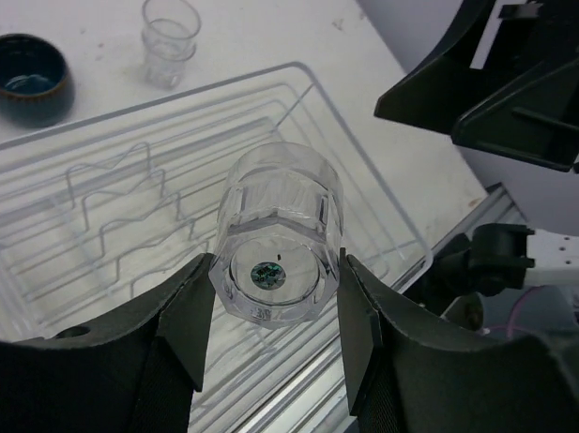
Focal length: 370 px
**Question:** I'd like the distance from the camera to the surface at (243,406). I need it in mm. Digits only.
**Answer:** 404

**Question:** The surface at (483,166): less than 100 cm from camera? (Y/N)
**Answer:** Y

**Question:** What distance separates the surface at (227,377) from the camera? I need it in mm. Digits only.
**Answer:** 407

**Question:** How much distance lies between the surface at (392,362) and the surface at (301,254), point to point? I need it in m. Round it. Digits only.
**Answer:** 0.06

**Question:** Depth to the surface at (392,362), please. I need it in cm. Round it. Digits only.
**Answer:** 8

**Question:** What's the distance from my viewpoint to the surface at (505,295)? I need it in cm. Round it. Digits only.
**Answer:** 65

